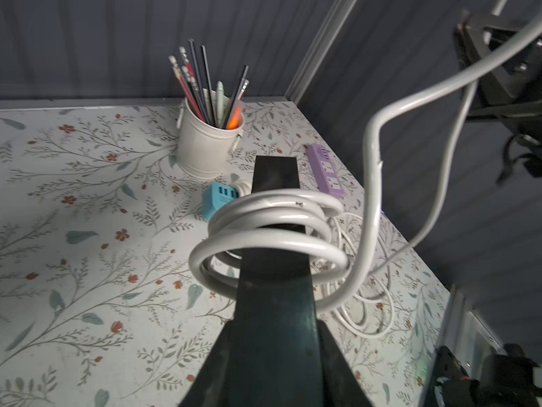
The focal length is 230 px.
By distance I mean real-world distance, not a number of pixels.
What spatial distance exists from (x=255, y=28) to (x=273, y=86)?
8.02 inches

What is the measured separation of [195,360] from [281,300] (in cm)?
25.7

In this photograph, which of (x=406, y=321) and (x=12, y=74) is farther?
(x=406, y=321)

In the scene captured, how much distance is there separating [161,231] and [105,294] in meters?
0.099

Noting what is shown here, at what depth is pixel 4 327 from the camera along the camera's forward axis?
0.225m

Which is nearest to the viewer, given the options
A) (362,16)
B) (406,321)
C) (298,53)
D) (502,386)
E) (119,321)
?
(119,321)

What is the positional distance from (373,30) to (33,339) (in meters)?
0.821

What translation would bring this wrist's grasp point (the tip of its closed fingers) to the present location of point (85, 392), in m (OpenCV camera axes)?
(-0.185, 0.125, 0.132)

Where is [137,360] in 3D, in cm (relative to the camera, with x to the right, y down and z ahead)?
(-14.9, 16.4, 25.6)

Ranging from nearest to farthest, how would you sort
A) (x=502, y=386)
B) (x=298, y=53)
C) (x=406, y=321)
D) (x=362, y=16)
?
1. (x=502, y=386)
2. (x=406, y=321)
3. (x=362, y=16)
4. (x=298, y=53)

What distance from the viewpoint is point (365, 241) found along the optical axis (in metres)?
0.100

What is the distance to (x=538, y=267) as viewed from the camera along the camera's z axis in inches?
19.68

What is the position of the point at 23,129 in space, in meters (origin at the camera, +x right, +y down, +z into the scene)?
(-0.354, -0.099, 0.328)

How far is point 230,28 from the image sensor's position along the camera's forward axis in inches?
19.23

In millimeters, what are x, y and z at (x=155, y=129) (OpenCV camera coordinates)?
(-220, -133, 438)

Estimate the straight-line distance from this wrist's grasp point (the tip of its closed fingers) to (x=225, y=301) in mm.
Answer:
259

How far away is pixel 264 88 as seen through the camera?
2.306ft

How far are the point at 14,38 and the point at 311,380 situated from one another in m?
0.514

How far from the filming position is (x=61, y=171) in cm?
32.2

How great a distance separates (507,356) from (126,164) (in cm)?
66.0

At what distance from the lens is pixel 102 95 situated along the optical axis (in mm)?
441

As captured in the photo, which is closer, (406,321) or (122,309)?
(122,309)

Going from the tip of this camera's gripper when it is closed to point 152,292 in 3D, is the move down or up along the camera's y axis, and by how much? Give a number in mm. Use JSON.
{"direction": "down", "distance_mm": 58}

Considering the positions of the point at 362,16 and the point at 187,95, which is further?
the point at 362,16

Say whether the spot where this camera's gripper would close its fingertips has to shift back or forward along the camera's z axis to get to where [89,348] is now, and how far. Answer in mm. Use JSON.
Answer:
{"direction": "forward", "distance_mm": 148}

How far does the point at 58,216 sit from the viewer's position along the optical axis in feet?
0.961

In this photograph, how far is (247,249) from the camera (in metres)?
0.105
